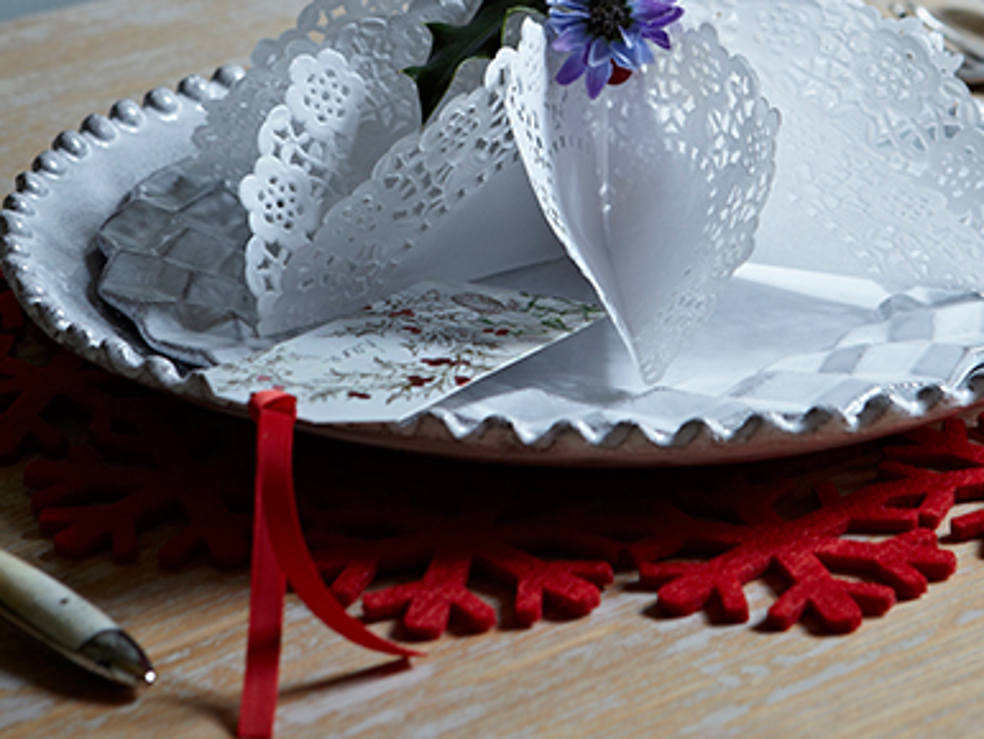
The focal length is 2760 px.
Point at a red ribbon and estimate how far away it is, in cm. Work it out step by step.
Position in the image: (284, 568)
Endpoints: (272, 735), (277, 392)
Span in pixels = sqrt((277 - 272)**2 + (735 - 392)**2) = 343 px
Actual span ~ 7.0 cm
Distance = focal length * actual span / span in pixels = 2760 * 7.0 / 343 = 56.3 cm
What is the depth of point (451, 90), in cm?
64.7
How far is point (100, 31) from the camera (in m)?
0.920
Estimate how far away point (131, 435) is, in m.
0.627
